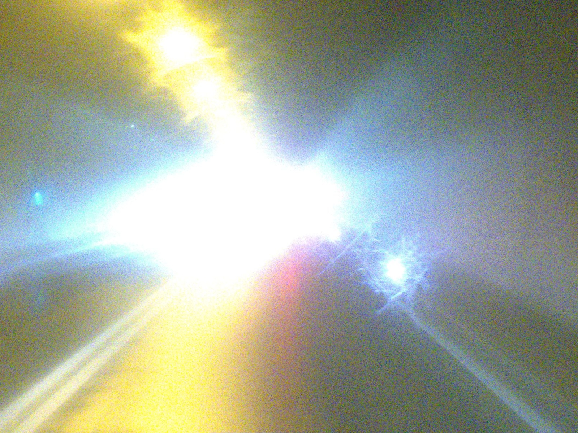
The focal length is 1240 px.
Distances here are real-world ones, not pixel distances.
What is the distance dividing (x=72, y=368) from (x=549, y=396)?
405cm

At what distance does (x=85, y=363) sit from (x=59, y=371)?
110cm

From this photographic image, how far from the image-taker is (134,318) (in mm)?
15254

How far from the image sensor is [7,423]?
8342mm

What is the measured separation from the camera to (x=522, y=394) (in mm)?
9383

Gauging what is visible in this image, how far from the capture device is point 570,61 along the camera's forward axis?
14.3 m

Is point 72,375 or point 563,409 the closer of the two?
point 563,409

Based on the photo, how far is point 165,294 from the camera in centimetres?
1917

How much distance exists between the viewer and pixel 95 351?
39.9 feet

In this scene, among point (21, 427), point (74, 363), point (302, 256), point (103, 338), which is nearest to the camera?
point (21, 427)

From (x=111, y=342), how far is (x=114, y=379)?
8.92ft

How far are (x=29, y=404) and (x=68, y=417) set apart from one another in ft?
2.14

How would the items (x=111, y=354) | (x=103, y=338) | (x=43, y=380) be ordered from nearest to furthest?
1. (x=43, y=380)
2. (x=111, y=354)
3. (x=103, y=338)

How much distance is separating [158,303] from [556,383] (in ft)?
31.7

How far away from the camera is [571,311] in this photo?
553 inches

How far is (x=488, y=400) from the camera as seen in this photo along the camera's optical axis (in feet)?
31.1

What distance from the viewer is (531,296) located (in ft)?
53.5

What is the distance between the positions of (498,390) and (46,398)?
11.7 feet

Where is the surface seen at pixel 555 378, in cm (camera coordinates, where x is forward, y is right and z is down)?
(865, 186, 113)

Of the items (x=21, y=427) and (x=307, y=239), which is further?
(x=307, y=239)

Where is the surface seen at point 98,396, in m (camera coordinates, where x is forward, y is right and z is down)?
(9.51, -1.46, 1.38)

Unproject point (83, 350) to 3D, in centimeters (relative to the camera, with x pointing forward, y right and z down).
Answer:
(1124, -186, 121)

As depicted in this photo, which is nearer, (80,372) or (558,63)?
(80,372)
